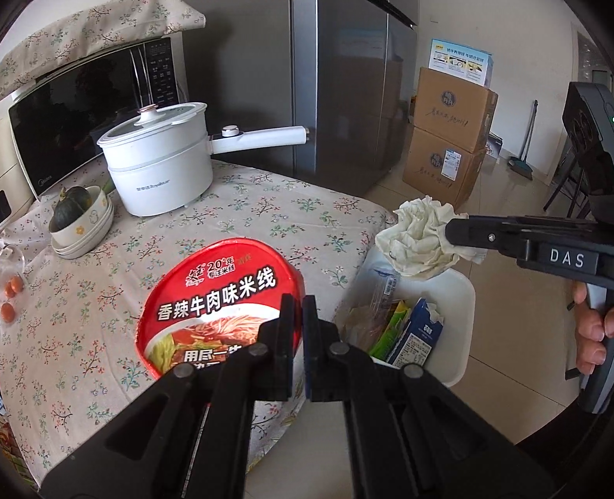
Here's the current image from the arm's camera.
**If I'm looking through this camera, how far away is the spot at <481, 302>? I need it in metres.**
0.634 metres

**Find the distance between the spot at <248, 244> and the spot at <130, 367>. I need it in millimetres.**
227 millimetres

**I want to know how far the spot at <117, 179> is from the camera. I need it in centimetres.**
32.3 centimetres

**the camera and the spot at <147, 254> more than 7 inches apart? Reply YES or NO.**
YES

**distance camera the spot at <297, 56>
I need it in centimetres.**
40.0 centimetres

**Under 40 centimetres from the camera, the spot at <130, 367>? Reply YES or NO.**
YES

